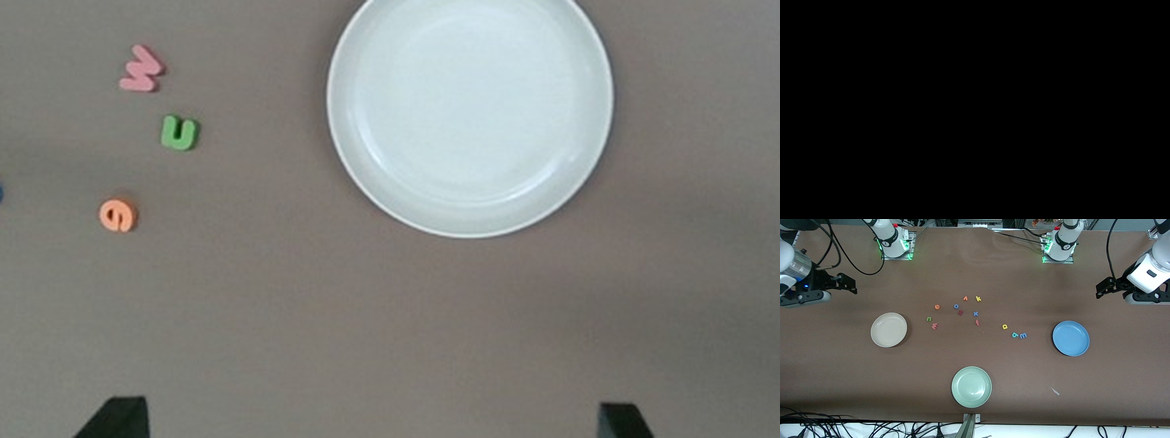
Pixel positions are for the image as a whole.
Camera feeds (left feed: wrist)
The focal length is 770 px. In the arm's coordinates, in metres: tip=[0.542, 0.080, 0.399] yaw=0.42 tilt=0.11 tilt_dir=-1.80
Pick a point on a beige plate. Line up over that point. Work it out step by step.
Beige plate: pixel (470, 97)
Where the gripper would land: (446, 114)
Gap right in the image ≈ 0.017 m
Gap up in the image ≈ 0.012 m
Image right, in the arm's axes = (cos(yaw), sin(yaw)) = (cos(0.42), sin(0.42)) = (0.913, 0.408)
Image up, in the arm's axes = (-sin(yaw), cos(yaw)) = (-0.408, 0.913)
Move = gap right × image right + gap up × image up = 0.017 × (0.913, 0.408) + 0.012 × (-0.408, 0.913) = (0.011, 0.018) m
Target = tip + move = (0.542, 0.080) + (0.011, 0.018) = (0.553, 0.098) m
Distance to move = √(0.011² + 0.018²) = 0.021 m
Lined up before the move (within 0.02 m)? 0.021 ≥ 0.02, so no
